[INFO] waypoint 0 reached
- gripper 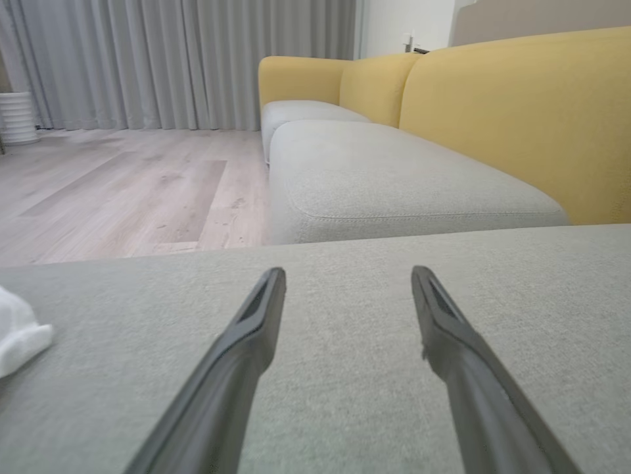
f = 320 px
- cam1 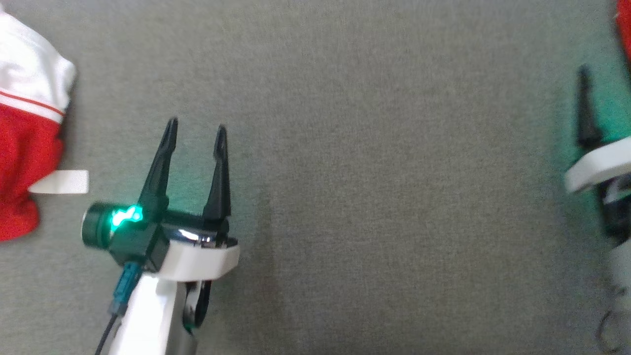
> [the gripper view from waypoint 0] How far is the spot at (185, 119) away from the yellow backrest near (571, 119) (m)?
Roughly 3.39 m
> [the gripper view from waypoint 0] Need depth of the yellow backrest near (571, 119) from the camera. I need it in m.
Roughly 0.64 m
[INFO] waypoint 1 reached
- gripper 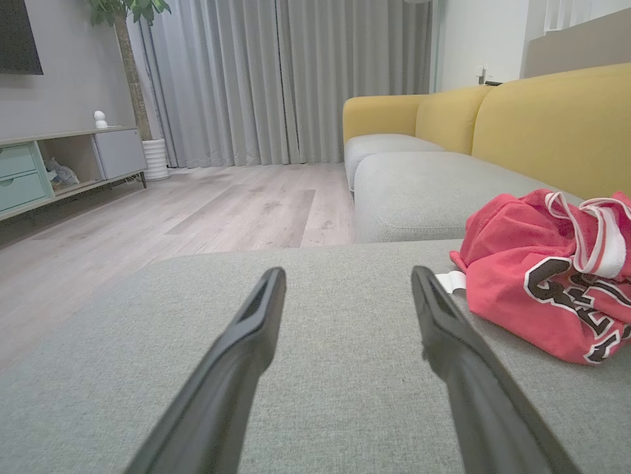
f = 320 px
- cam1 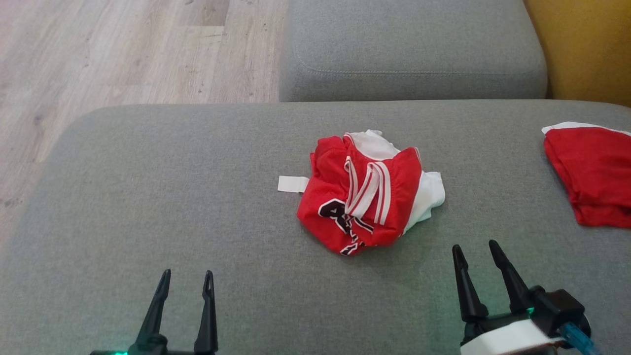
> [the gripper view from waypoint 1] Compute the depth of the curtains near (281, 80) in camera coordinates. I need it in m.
Roughly 3.54 m
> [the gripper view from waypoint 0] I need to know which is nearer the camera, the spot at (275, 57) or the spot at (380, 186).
The spot at (380, 186)
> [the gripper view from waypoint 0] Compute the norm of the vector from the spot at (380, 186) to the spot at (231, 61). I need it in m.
Roughly 3.20 m
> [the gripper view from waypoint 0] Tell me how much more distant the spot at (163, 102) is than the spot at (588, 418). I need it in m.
Roughly 3.12 m
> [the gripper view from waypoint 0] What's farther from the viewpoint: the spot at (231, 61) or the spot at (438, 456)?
The spot at (231, 61)
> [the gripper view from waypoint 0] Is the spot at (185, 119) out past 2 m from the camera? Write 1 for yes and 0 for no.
1
